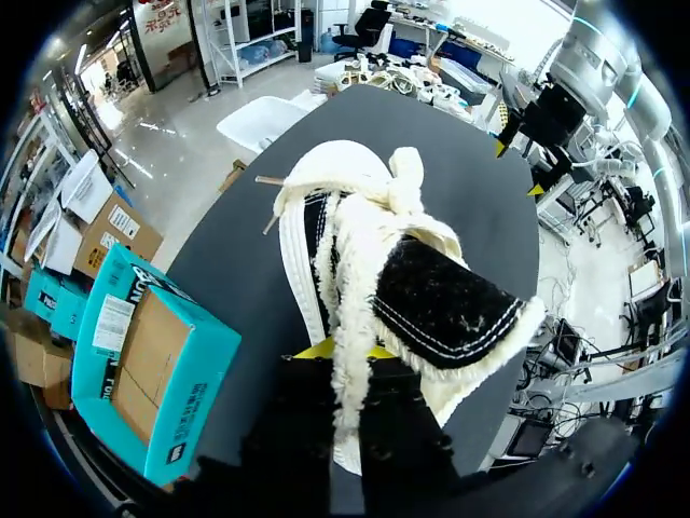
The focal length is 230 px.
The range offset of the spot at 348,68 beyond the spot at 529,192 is 80.2 cm.
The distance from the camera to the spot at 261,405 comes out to 27.2 cm.
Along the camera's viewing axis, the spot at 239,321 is 32.3 cm out.
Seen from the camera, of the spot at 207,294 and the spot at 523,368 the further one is the spot at 523,368.
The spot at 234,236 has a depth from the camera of 38.1 cm.
